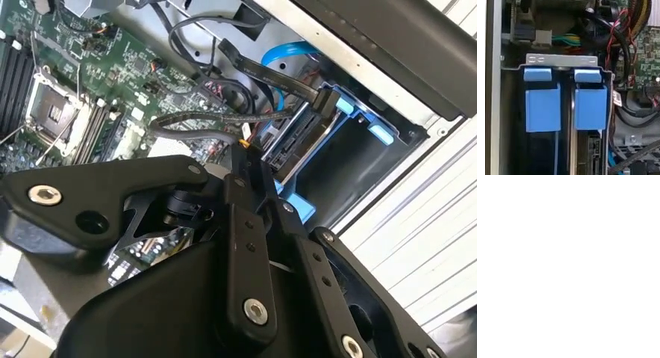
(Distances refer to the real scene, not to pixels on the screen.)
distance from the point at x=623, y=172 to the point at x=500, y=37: 0.13 m.
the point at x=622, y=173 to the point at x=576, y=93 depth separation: 0.04 m.
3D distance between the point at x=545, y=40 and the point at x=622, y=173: 0.12 m.
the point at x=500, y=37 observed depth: 0.19 m.
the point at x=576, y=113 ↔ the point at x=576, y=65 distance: 0.03 m.
